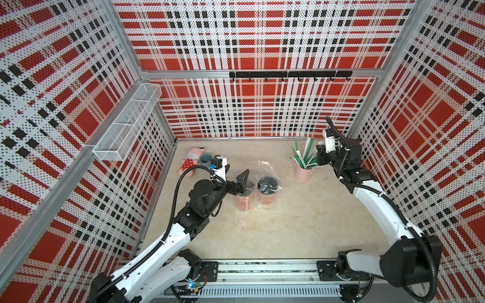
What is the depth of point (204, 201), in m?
0.540
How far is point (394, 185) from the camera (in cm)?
87.9
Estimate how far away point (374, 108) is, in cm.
101.6
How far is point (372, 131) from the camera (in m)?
1.037
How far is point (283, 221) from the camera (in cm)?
89.2
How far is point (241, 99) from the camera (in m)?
1.057
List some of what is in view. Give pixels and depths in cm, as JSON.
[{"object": "white wire mesh basket", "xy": [127, 122], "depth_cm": 77.5}]
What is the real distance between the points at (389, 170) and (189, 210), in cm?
93.3
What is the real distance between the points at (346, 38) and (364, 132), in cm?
54.1
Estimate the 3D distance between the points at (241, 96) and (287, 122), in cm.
35.6
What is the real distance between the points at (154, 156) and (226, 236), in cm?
61.6
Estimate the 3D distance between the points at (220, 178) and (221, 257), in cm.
40.7
